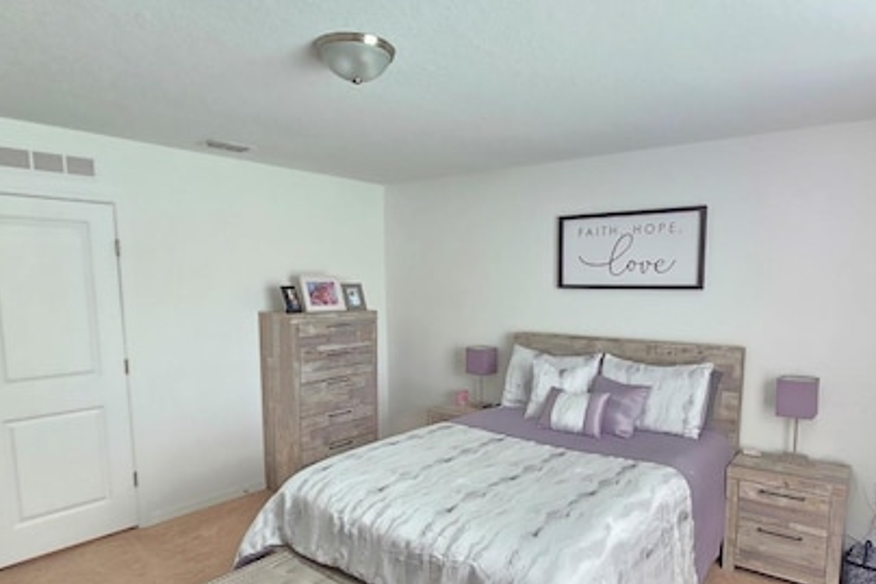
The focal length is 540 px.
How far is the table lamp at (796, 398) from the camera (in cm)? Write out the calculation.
Opposite edges: (797, 375), (797, 421)
Actual size ≈ 24.2 cm
Apparent size = 421 - 375 = 46 px
Distance = focal length * actual size / apparent size = 540 * 24.2 / 46 = 284.1 cm
